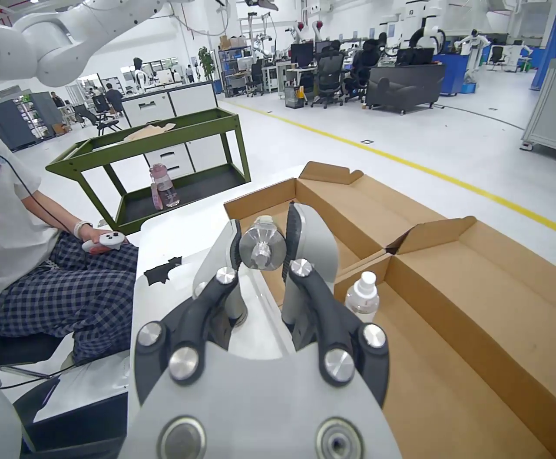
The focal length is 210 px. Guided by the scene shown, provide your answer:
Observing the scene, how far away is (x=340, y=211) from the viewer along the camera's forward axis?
1.428 feet

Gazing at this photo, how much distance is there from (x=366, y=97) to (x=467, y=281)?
4262 millimetres

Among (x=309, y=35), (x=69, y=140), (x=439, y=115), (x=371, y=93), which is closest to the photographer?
(x=439, y=115)

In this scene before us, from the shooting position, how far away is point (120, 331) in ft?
1.843

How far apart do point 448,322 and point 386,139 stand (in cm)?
271.4

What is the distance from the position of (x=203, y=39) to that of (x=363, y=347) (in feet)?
24.620

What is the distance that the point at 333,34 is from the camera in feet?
18.100

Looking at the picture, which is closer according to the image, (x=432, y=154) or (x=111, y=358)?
(x=111, y=358)

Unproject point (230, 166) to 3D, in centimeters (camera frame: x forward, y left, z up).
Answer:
(133.3, 25.1, 35.0)

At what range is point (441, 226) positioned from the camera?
0.360 metres

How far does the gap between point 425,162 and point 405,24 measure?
2.747m

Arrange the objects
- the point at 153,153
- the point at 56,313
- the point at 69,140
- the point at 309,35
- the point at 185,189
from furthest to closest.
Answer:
the point at 309,35 > the point at 69,140 > the point at 153,153 > the point at 185,189 > the point at 56,313

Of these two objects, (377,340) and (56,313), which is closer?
(377,340)

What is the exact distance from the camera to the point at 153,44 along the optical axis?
510.8 centimetres

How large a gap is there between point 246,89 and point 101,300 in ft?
21.567

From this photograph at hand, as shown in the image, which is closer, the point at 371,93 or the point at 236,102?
the point at 371,93

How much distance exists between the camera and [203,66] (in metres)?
5.356

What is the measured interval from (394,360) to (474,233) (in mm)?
327

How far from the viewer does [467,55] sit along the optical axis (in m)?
3.276

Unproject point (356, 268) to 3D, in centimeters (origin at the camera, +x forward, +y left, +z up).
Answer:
(32.5, -13.9, -7.5)

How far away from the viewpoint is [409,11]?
2.811 m

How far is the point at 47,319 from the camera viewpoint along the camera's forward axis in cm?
49.6

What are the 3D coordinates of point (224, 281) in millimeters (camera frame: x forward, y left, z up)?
(85, 18, -25)
